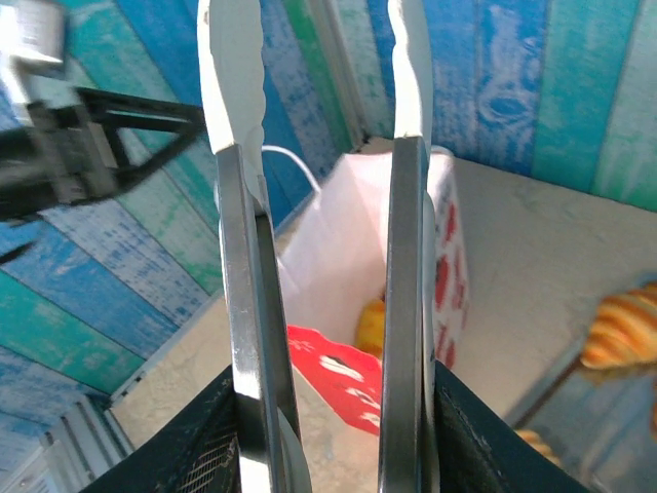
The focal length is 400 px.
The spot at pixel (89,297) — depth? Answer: 60.8 centimeters
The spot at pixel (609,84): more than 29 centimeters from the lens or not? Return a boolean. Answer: true
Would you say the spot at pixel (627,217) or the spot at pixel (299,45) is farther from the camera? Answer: the spot at pixel (299,45)
